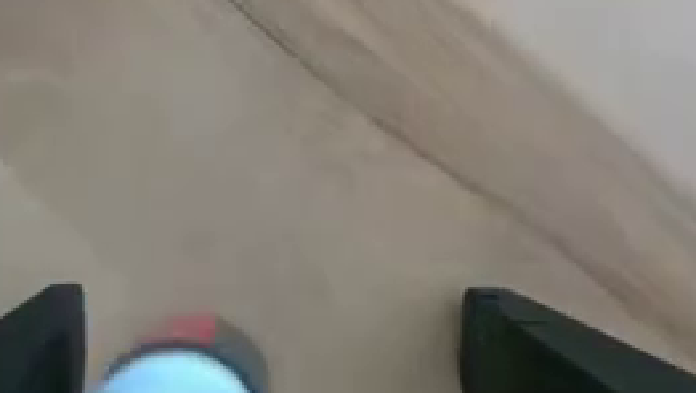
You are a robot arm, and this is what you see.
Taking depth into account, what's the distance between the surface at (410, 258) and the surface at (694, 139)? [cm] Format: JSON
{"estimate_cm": 3.8}
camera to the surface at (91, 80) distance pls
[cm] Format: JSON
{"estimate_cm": 11.0}
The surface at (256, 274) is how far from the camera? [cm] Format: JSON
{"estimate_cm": 11.2}
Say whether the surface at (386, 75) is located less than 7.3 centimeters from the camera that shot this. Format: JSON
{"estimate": false}
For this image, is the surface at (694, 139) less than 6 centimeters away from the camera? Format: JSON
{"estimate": false}
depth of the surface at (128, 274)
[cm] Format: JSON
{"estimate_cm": 11.1}
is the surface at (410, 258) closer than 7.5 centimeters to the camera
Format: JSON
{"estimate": false}
